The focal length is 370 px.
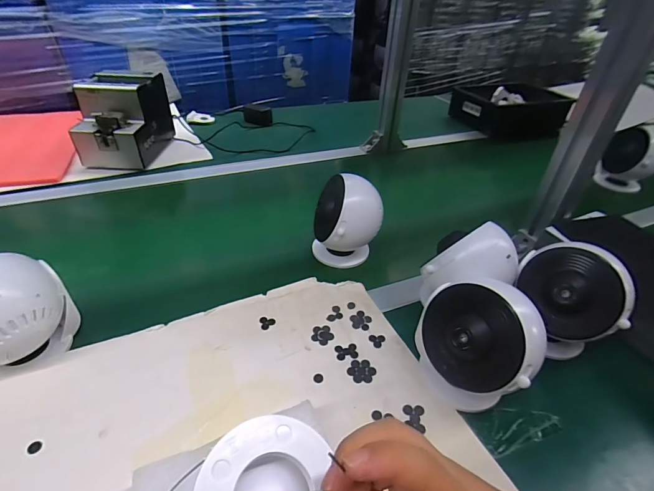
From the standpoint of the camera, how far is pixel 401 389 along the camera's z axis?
383mm

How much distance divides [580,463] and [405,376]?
0.564ft

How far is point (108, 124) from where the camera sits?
0.698 m

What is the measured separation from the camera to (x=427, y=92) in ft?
4.815

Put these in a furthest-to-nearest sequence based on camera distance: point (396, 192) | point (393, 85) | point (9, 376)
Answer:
point (396, 192)
point (393, 85)
point (9, 376)

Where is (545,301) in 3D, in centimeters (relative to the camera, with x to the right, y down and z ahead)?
(24.2, 6.2, 40.8)

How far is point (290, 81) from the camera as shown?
120.4 centimetres

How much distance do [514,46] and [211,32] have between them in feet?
4.257

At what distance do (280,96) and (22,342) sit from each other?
1067mm

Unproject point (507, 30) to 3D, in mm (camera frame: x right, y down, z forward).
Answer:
(745, -886, 1520)

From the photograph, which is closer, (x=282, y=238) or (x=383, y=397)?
(x=383, y=397)

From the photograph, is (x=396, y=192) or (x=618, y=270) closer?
(x=618, y=270)

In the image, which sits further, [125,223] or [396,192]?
[396,192]

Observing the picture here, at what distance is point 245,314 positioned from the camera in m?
0.450

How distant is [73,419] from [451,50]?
1.613m

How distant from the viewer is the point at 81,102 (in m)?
0.715

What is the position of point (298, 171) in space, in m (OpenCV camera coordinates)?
(-0.099, -0.261, 1.292)

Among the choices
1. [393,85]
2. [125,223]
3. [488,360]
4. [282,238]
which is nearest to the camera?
[488,360]

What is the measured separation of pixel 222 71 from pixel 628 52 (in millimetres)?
994

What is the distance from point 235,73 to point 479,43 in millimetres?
1023

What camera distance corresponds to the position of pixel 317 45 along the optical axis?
3.811 ft

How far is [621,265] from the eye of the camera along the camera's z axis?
0.381 meters

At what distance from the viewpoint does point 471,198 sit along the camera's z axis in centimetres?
170.4
